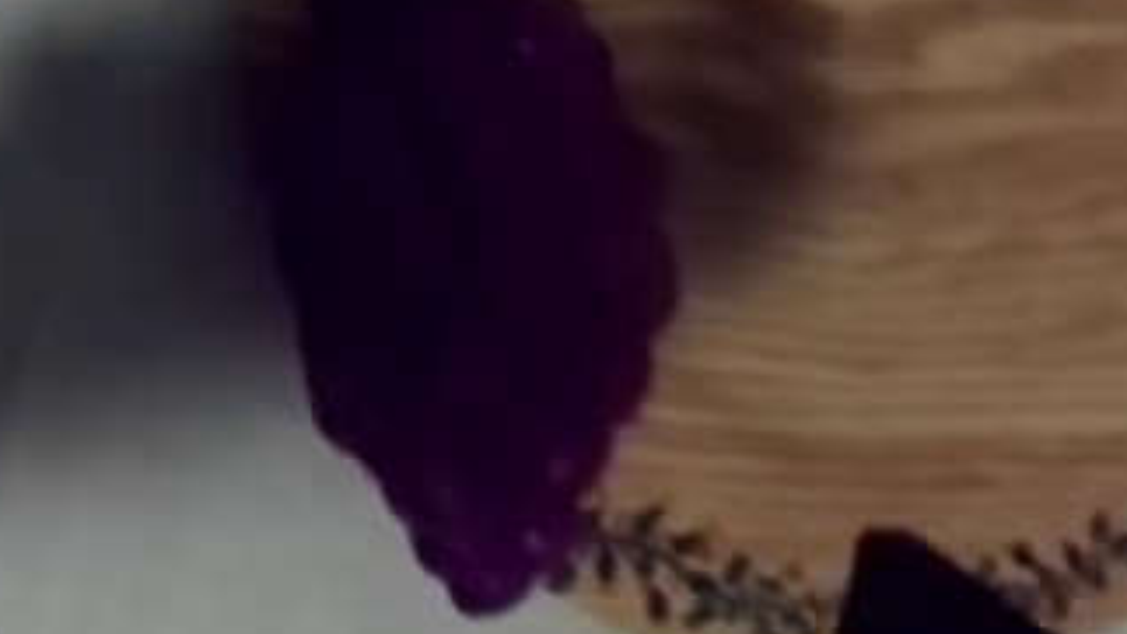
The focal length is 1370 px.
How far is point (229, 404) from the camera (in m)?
0.26
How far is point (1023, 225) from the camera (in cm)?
27.1
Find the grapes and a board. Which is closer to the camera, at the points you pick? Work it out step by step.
Grapes: pixel (474, 285), depth ≈ 20.7 cm
Board: pixel (1065, 75), depth ≈ 26.5 cm
Comparison: 20.7 < 26.5
Closer: grapes
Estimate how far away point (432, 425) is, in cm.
21.6
